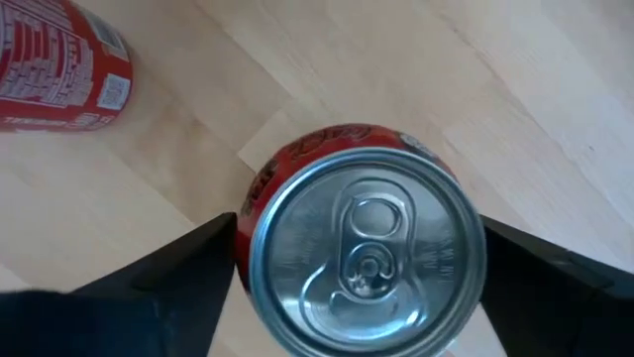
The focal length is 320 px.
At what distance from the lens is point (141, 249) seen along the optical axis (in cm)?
19.2

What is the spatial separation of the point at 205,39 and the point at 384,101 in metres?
0.109

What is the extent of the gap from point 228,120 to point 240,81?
2.3 cm

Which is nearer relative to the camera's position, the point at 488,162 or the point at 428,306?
the point at 428,306

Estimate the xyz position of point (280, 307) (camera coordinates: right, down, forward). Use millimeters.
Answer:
(-10, 34, 84)

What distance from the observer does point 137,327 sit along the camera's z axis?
0.055 meters

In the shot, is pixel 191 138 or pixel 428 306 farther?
pixel 191 138

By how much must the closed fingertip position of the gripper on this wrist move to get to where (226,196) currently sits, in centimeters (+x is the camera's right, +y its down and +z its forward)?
(-6.5, -0.8, 8.3)

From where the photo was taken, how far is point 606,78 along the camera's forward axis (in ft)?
0.656

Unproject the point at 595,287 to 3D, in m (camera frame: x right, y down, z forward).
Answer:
(0.054, 0.021, 0.062)

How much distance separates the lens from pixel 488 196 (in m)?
0.203

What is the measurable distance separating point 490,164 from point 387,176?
0.492 feet

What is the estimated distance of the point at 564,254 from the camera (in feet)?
0.258

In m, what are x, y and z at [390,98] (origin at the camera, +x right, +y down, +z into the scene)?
(0.044, -0.048, 0.193)

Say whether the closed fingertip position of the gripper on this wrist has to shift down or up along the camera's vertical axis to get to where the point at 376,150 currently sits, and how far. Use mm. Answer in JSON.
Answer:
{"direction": "up", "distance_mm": 26}

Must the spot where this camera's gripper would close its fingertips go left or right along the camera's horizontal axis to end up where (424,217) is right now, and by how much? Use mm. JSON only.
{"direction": "right", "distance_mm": 17}

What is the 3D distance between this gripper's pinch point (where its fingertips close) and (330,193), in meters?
0.032

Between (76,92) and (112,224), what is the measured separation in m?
0.086

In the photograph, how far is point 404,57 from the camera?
0.191 m

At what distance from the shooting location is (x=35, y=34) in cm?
10.9

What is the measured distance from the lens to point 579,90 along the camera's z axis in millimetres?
200

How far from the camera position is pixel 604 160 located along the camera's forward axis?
20.6 centimetres

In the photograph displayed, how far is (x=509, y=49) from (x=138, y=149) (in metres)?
0.229

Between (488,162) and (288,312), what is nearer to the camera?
(288,312)

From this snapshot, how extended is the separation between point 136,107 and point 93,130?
0.091 feet
